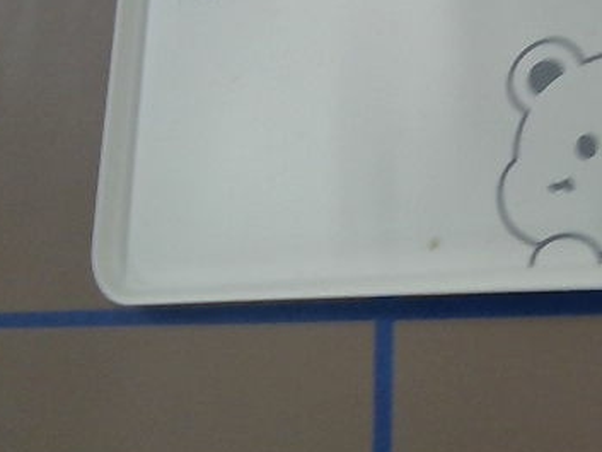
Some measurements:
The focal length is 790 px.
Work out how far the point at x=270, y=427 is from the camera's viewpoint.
around 40.5 centimeters
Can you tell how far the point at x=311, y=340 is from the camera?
around 39.8 centimeters
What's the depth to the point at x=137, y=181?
around 48.8 centimeters
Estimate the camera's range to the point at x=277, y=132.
around 43.0 centimeters
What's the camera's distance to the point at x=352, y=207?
around 39.3 centimeters
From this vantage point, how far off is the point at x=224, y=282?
around 43.4 centimeters
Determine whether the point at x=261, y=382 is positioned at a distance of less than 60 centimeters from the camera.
yes
